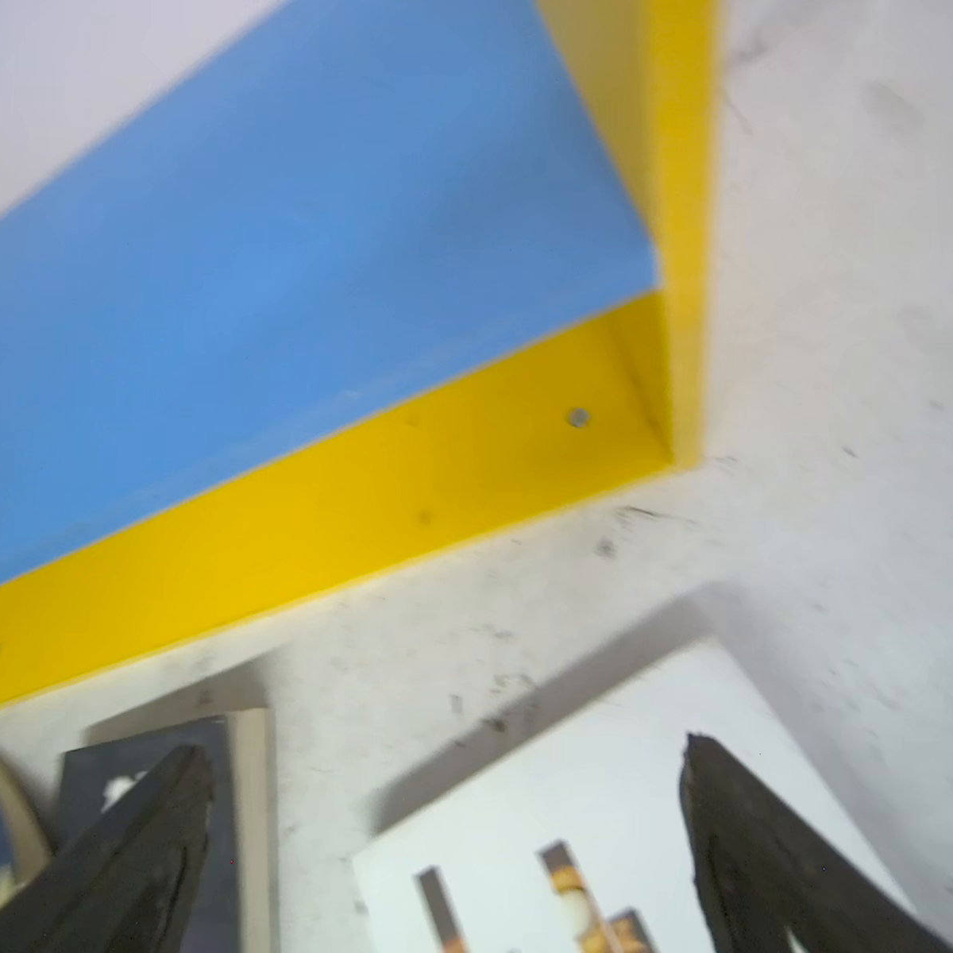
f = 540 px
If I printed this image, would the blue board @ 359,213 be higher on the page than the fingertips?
Yes.
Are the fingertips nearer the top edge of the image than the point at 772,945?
Yes.
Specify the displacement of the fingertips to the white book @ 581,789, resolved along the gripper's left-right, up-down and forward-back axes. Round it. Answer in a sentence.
It's 6 centimetres right, 12 centimetres down and 7 centimetres forward.
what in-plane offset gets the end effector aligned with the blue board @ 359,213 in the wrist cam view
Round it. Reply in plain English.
Needs 2 centimetres left and 8 centimetres up to point at the blue board @ 359,213.
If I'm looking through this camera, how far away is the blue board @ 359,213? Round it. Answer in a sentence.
The camera is 17 centimetres from the blue board @ 359,213.
